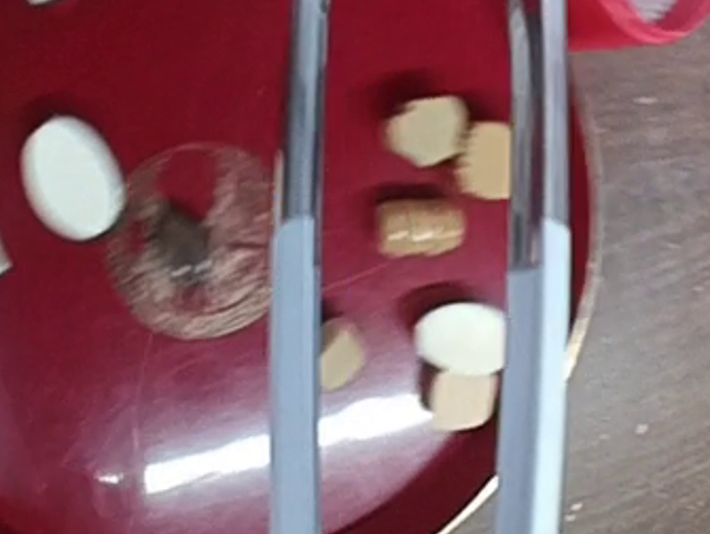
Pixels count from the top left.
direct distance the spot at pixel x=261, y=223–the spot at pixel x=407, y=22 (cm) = 9.3
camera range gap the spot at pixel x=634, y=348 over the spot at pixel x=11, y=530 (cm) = 7.1
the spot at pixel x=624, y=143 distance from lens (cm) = 29.7
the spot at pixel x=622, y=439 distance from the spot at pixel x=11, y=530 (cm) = 28.1
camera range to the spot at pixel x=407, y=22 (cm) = 25.7
